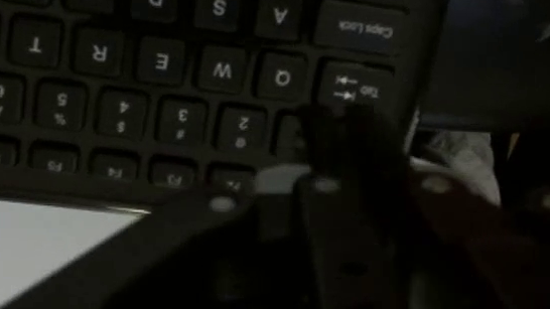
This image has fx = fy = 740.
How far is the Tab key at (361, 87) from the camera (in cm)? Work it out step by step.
Real size ≈ 2.4 cm
Edges: (320, 82), (395, 91)
Size in pixels = sqrt((395 - 320)^2 + (91 - 82)^2) = 76 px
Distance = focal length * real size / size in pixels = 740 * 2.4 / 76 = 23.4 cm
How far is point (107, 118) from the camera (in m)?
0.229
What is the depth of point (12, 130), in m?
0.231
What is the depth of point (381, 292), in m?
0.093
